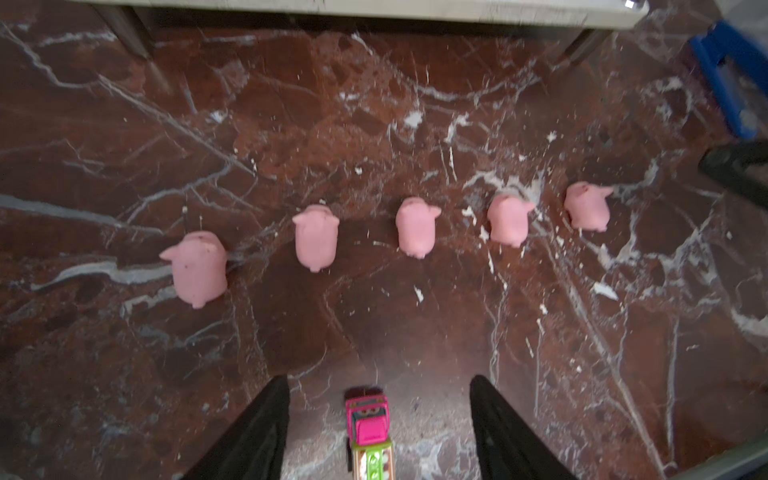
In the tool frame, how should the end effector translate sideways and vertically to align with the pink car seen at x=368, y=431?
It's 0.8cm to the left and 8.9cm down.
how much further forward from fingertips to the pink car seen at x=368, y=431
3.9cm along the approach axis.
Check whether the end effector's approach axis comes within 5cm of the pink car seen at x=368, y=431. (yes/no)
No.
